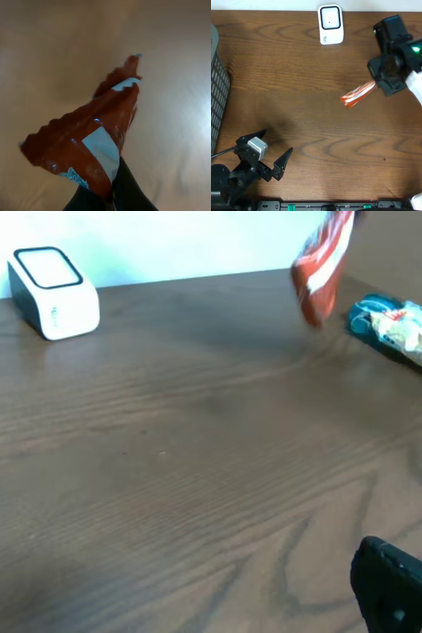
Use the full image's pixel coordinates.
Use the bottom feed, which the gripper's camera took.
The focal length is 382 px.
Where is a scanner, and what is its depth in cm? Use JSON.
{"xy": [54, 292], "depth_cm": 48.7}
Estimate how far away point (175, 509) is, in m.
0.330
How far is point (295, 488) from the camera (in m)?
0.370
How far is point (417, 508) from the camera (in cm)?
37.4
